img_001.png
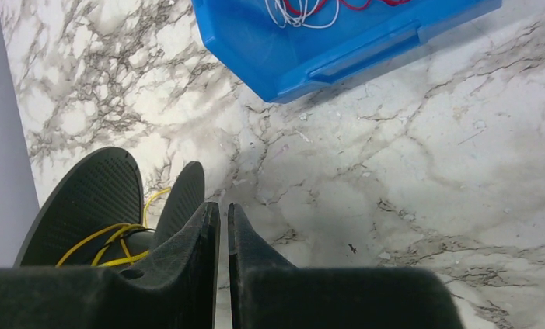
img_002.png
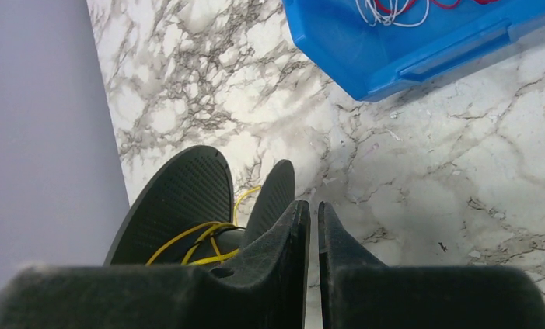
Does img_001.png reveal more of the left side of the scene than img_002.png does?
no
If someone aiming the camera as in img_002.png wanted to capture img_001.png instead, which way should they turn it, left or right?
right
